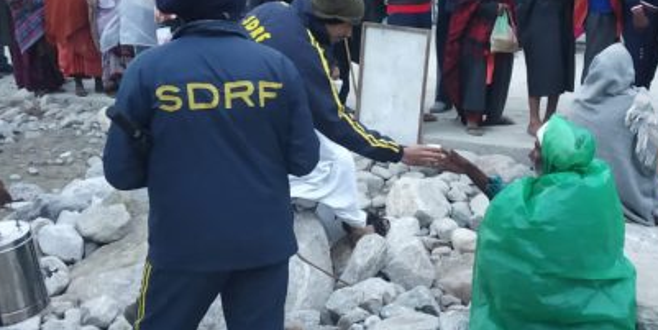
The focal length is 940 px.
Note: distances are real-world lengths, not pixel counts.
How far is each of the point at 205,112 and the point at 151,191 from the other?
32 centimetres

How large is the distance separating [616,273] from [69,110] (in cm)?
657

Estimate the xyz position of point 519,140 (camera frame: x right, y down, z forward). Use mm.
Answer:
(1354, -173, 6579)

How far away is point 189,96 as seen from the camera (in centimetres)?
276

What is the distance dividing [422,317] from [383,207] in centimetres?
156

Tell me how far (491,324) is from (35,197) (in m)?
3.70

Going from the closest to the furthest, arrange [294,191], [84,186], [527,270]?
[527,270] → [294,191] → [84,186]

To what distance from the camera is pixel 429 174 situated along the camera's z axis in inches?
244

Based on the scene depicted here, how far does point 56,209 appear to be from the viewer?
5.87 meters

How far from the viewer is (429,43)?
6206 millimetres

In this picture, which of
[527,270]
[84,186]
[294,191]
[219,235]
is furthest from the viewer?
[84,186]

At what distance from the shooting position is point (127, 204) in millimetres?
5542

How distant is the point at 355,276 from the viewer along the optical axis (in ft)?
15.6

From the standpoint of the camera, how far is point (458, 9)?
6.58 metres

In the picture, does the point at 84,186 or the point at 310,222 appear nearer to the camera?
the point at 310,222

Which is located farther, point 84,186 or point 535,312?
point 84,186

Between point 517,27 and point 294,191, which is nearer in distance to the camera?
point 294,191

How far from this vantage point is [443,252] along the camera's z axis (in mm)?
5022

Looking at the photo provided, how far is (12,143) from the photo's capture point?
8.43m

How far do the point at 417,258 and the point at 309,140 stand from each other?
186 centimetres

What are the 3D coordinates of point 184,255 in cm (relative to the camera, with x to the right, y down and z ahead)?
(-43, 27, 286)

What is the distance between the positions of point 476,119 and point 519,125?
431 millimetres

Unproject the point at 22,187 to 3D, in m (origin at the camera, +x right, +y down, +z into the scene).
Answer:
(-2.18, 0.16, 6.92)
